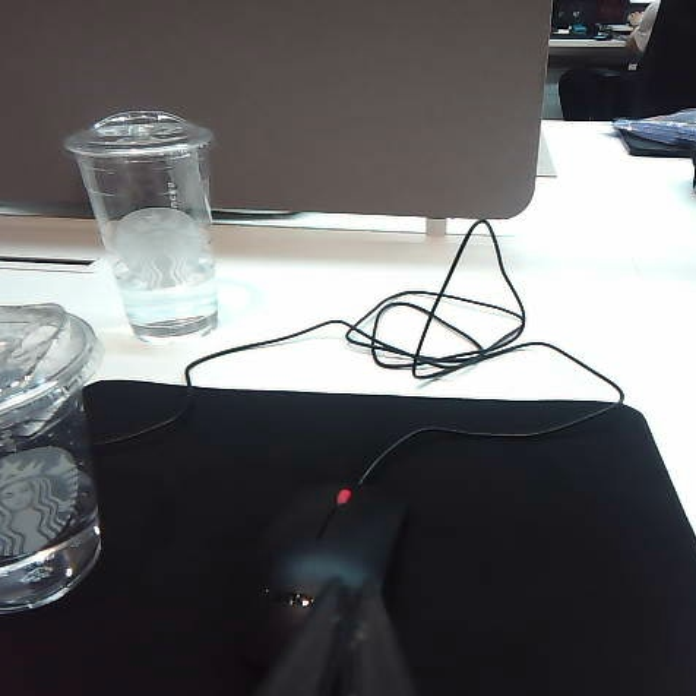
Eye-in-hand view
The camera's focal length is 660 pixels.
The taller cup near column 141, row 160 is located 402 millimeters from the end effector's fingertips.
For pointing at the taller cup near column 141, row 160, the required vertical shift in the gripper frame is down.
